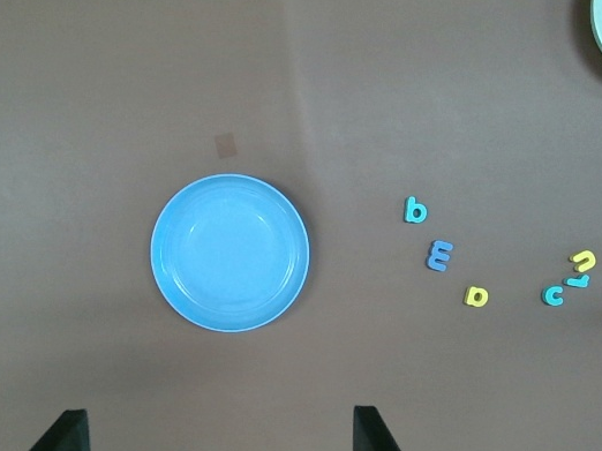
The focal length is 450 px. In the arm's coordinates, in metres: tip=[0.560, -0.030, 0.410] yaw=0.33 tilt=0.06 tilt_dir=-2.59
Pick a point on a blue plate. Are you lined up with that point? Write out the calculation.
Blue plate: pixel (228, 242)
Going straight down, the gripper lands at: (261, 263)
Offset right in the picture ≈ -0.042 m
Offset up in the picture ≈ 0.027 m
Picture right, in the arm's axes = (cos(yaw), sin(yaw)) = (cos(0.33), sin(0.33)) = (0.946, 0.324)
Picture up, in the arm's axes = (-sin(yaw), cos(yaw)) = (-0.324, 0.946)
Move = offset right · picture right + offset up · picture up = -0.042 · (0.946, 0.324) + 0.027 · (-0.324, 0.946) = (-0.048, 0.012) m
Goal = tip + move = (0.560, -0.030) + (-0.048, 0.012) = (0.512, -0.018) m
Distance to move = √((-0.048)² + 0.012²) = 0.049 m
Lined up (within 0.02 m)? 0.049 ≥ 0.02, so no
